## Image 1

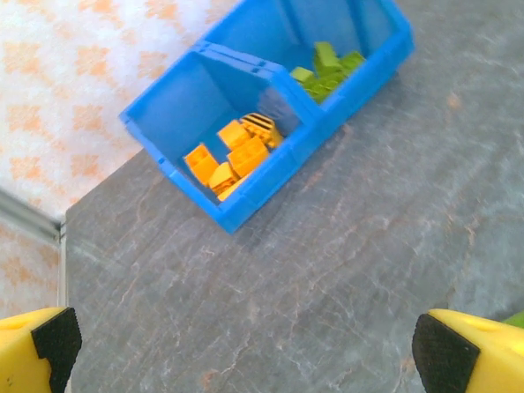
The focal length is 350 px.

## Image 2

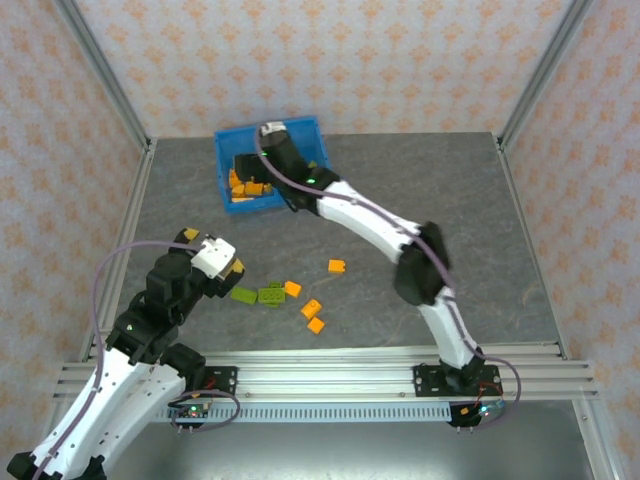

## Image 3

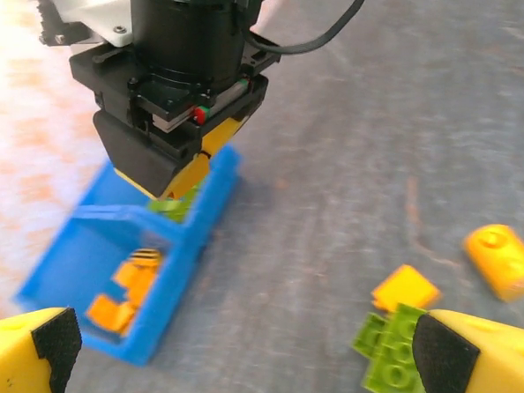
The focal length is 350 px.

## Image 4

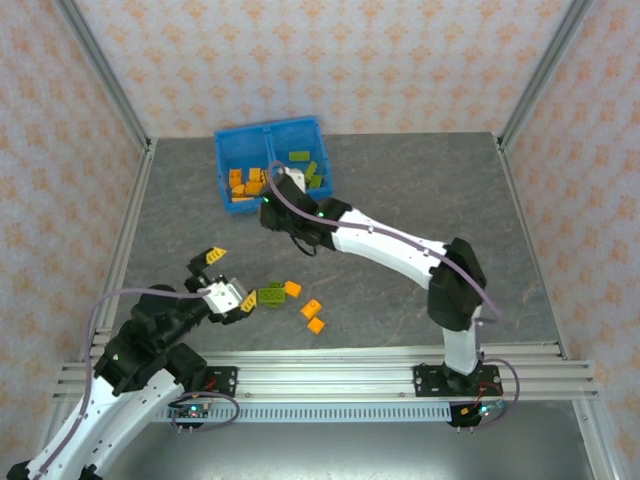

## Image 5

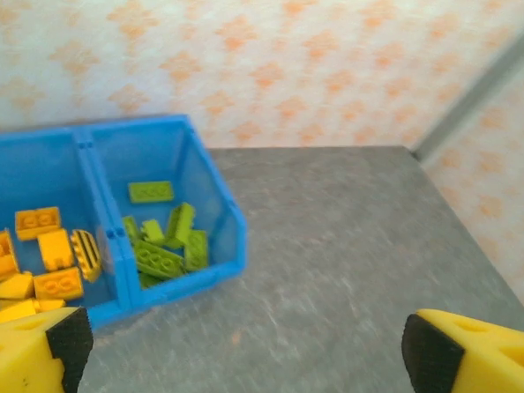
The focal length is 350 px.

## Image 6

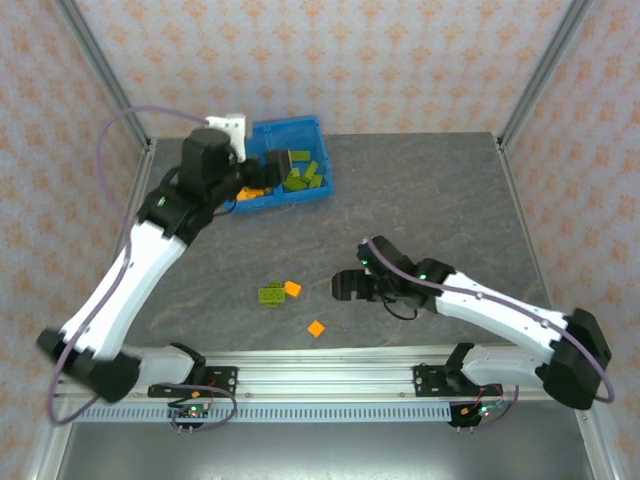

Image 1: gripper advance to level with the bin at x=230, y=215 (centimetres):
25.6
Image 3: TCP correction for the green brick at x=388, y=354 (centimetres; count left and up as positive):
[-9.7, -12.7]
